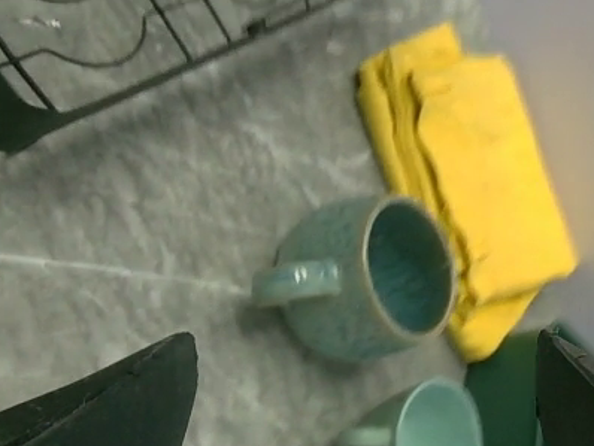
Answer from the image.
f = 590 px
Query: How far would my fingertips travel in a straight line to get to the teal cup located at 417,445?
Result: I estimate 31.1 centimetres.
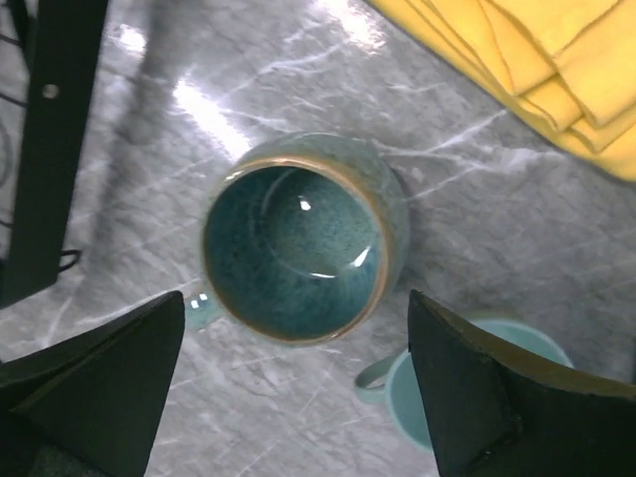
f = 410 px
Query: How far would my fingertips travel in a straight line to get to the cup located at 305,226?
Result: I estimate 12.0 centimetres.
